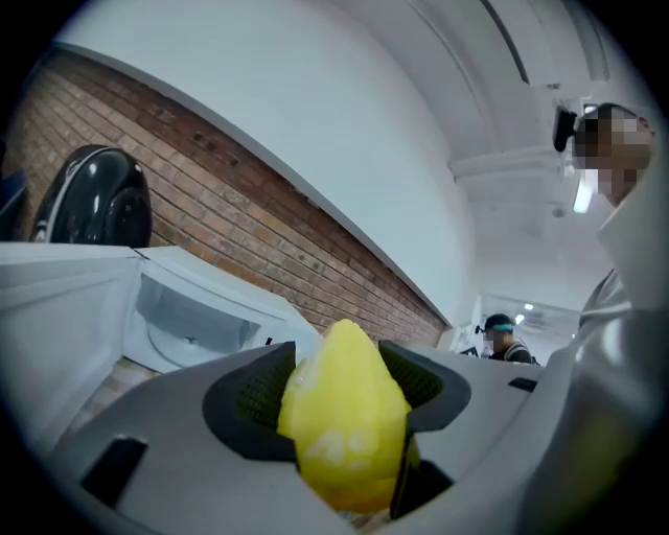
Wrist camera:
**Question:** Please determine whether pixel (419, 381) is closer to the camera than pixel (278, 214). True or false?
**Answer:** True.

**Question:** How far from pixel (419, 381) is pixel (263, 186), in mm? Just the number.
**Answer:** 697

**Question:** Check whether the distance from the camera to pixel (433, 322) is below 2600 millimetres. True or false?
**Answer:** True.

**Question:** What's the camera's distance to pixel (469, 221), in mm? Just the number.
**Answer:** 1831

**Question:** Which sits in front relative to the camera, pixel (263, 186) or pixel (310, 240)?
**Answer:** pixel (263, 186)

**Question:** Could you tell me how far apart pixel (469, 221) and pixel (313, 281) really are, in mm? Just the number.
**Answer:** 2430

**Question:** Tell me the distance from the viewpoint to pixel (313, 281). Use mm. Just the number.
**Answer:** 735

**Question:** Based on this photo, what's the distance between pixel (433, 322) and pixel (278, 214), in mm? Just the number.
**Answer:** 2057

